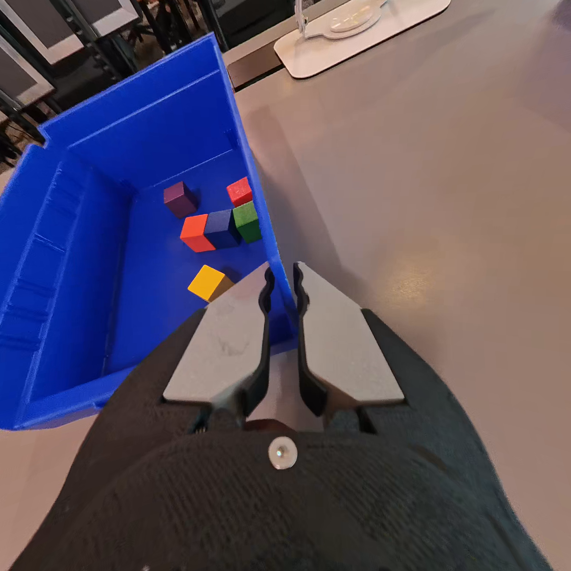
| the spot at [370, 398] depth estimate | 2.5 in |
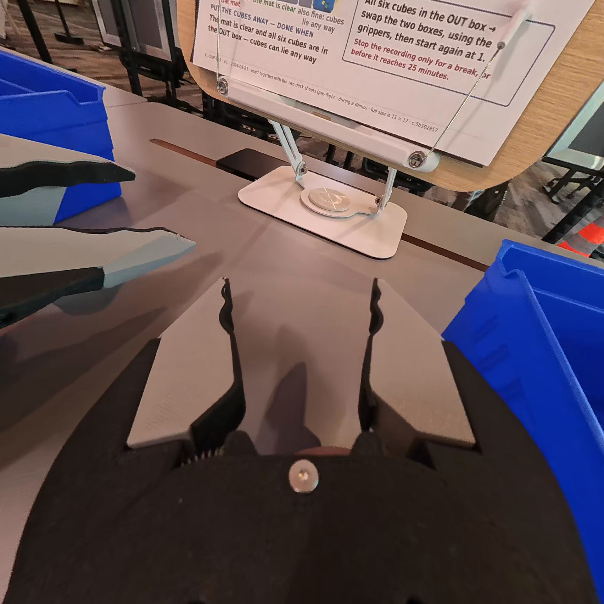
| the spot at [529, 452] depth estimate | 2.3 in |
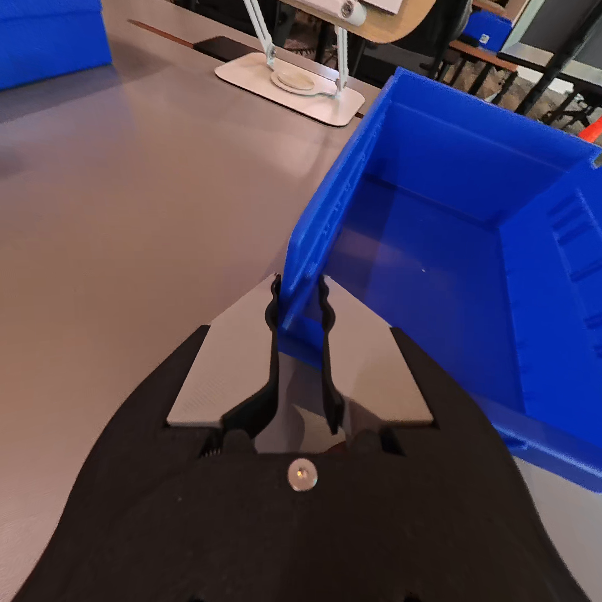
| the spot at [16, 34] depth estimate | 9.9 in |
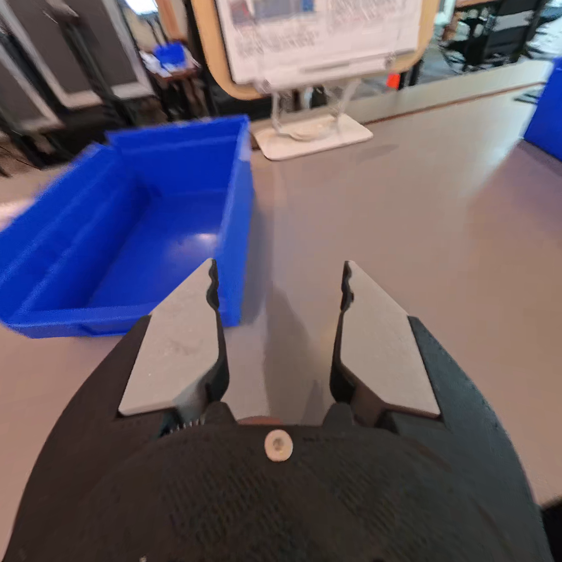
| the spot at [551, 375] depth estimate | 7.1 in |
